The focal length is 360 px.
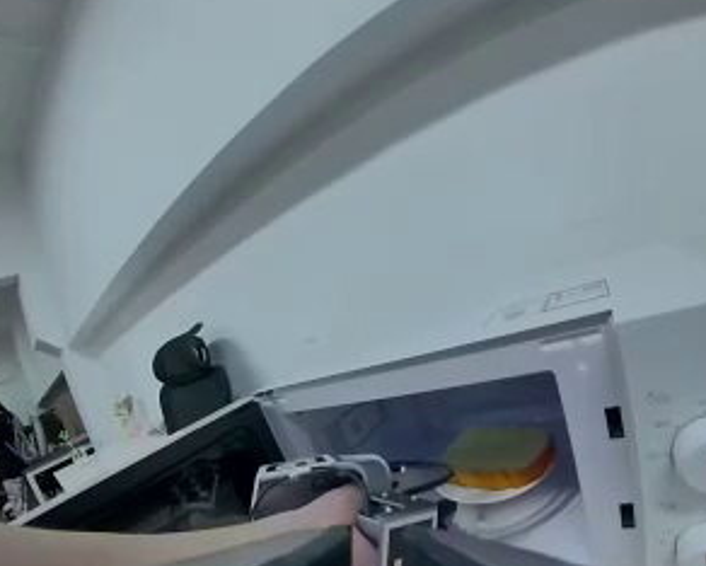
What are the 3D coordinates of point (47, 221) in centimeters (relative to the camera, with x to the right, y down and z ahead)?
(-206.1, -48.9, 211.6)

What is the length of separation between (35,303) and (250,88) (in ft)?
9.122

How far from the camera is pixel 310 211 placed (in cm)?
94.8

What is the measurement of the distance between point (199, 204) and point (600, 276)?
1.128 meters

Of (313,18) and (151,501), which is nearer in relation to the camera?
(151,501)

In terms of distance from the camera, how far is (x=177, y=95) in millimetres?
958

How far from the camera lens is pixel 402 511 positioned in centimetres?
20.4

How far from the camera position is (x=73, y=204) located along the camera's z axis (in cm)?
168.3

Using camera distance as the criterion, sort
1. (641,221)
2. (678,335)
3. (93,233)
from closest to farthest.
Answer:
(678,335)
(641,221)
(93,233)

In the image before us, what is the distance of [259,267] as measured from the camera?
1100 millimetres

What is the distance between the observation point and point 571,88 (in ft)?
1.827

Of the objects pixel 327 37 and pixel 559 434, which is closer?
pixel 559 434

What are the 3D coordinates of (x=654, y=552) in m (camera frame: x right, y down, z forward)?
(0.197, 0.168, 0.151)

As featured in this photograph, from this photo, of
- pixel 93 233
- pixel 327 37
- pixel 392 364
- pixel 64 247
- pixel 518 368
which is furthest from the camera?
pixel 64 247

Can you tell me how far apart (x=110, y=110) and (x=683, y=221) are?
1.769m

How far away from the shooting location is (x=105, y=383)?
7.967 feet

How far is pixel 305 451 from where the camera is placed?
383 millimetres

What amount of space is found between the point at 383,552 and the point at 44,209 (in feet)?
9.772

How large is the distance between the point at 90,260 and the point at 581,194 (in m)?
1.972

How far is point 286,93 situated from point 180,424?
1161mm

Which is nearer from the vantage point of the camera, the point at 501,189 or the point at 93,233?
the point at 501,189

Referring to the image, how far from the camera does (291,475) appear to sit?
0.251 m

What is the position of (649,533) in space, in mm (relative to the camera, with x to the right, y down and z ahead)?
(189, 152, 154)
